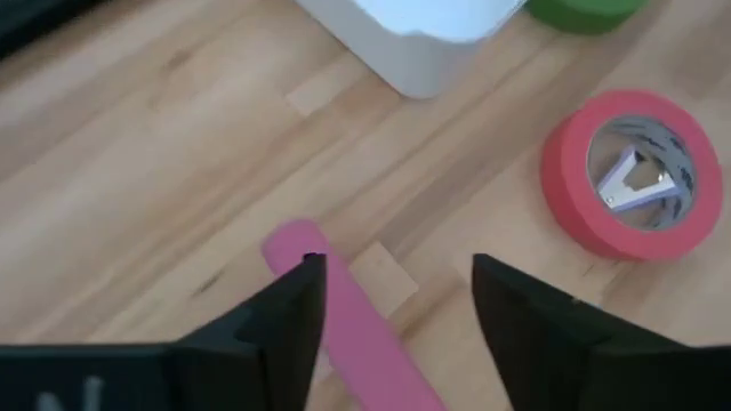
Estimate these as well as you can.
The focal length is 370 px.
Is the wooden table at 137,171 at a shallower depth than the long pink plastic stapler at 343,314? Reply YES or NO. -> NO
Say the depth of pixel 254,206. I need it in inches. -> 9.6
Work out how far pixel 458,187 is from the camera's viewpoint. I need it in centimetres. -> 26.1
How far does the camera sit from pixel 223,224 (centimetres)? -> 23.9
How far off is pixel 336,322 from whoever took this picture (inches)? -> 6.9
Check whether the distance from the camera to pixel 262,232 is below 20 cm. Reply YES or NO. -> NO
